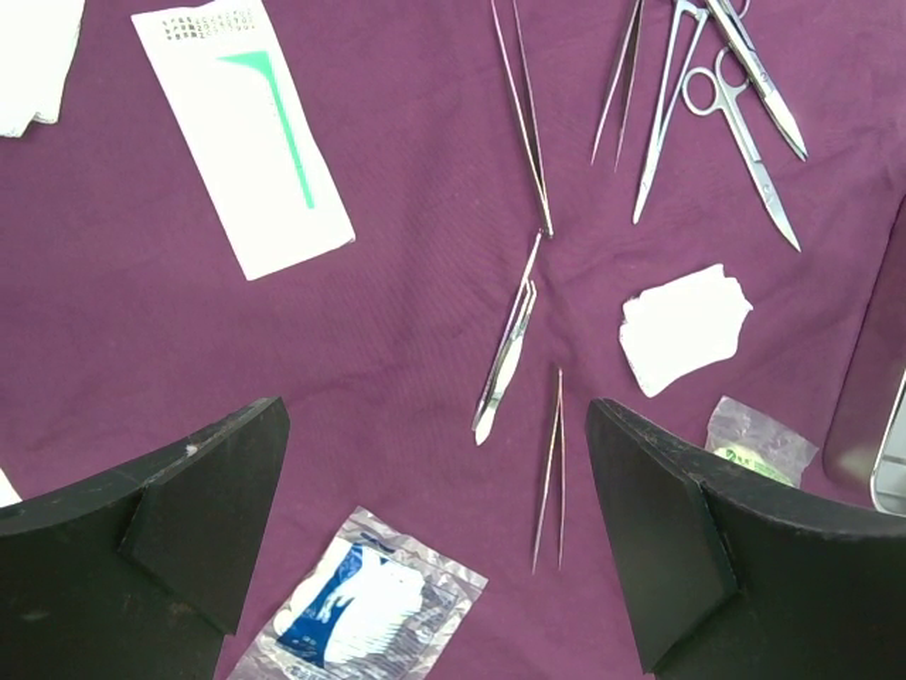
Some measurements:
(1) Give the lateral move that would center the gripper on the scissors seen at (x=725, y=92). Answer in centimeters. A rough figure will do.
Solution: right by 17
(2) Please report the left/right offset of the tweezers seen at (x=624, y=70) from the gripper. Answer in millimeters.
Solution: right by 103
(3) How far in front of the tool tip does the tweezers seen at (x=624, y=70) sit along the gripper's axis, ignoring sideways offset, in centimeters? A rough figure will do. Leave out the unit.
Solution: 24
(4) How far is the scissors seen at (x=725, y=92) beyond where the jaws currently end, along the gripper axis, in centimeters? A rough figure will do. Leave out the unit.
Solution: 24
